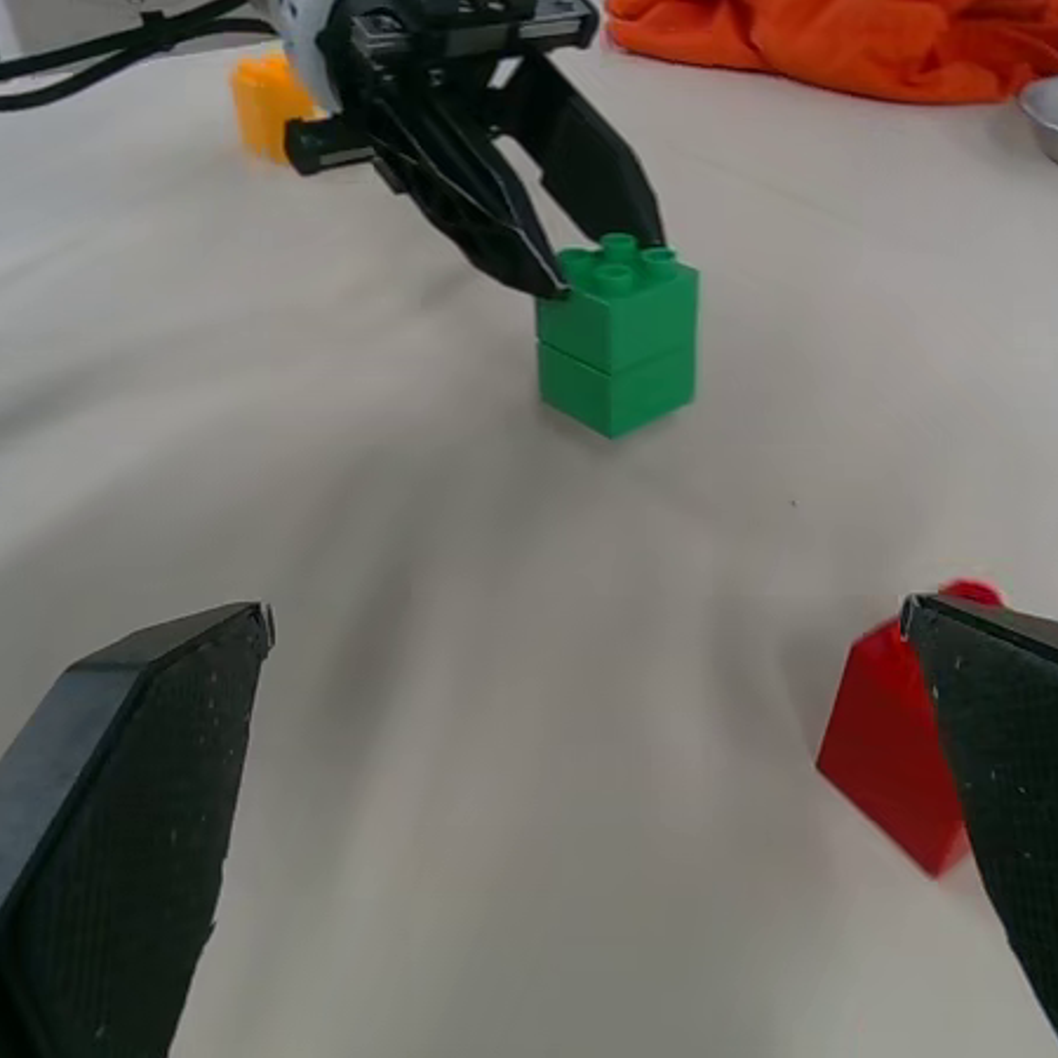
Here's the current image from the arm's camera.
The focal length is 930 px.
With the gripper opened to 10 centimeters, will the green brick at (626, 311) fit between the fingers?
yes
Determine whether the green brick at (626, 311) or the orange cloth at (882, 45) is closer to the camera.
the green brick
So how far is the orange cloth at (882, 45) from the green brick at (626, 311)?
41.8 centimeters
